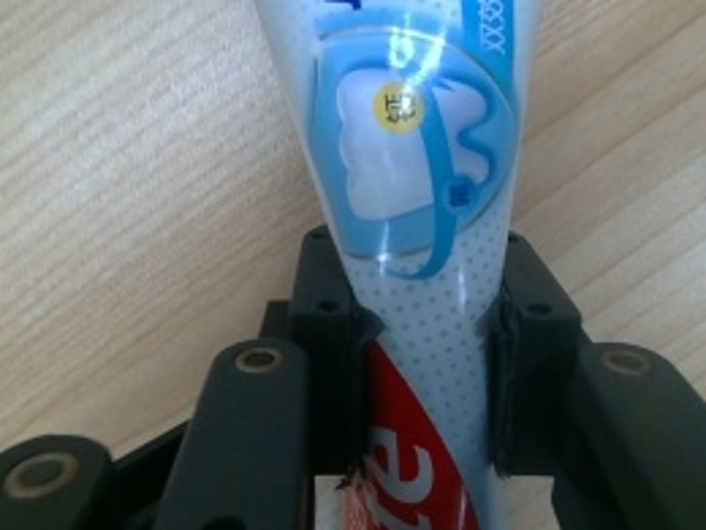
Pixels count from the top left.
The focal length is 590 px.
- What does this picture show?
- A black gripper is holding a tube of toothpaste above a light wood-grain surface.
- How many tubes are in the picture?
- There is one tube.
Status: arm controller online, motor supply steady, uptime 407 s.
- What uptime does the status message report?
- The reported uptime is 407 s.
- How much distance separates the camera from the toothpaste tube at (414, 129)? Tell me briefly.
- Roughly 2.8 inches.
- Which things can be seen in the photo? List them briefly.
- Toothpaste tube, black gripper, wood-grain surface
